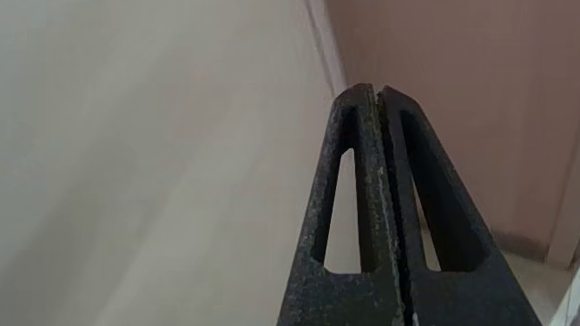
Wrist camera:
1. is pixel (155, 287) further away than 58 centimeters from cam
no
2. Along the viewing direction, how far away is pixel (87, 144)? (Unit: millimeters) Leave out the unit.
308
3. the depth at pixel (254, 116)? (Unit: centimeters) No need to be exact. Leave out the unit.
46
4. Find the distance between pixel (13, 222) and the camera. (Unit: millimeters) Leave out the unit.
278
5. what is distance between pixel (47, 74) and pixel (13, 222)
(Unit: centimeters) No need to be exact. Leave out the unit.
7
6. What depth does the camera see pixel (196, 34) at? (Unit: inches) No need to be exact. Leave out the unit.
15
